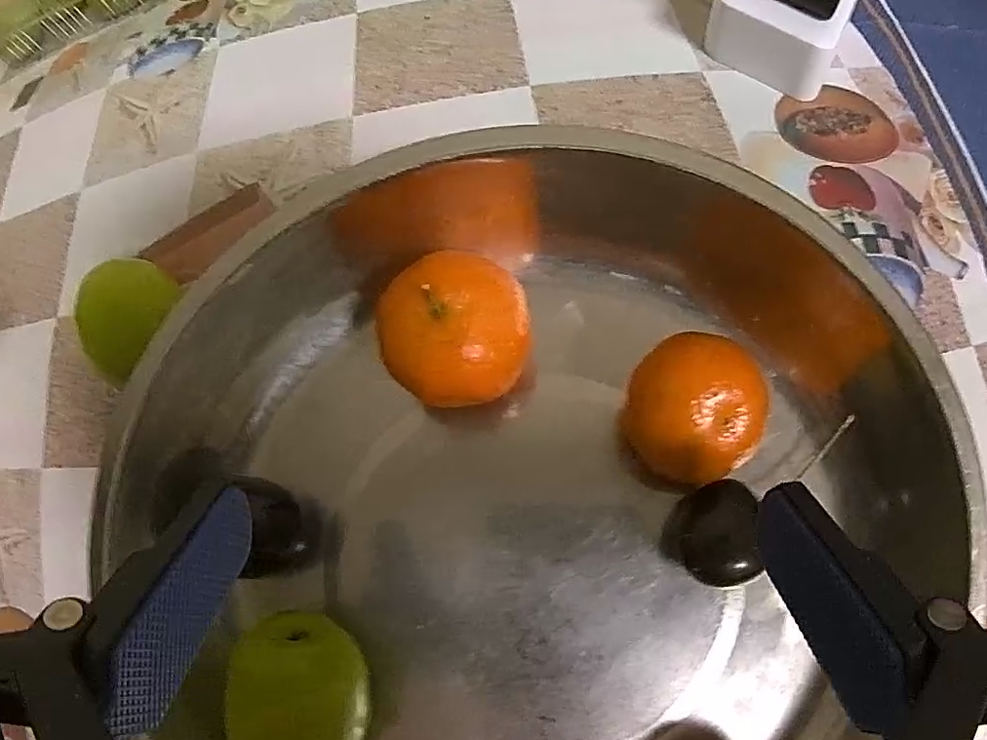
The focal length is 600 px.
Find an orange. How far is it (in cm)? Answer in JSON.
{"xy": [451, 316], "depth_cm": 14.3}
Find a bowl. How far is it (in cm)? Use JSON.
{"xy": [553, 668], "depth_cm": 13.9}
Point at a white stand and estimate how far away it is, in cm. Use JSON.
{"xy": [765, 38], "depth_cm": 18.4}
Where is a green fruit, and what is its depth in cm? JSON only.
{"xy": [298, 694], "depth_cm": 11.4}
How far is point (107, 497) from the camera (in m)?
0.134
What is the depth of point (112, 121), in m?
0.229
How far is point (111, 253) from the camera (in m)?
0.202
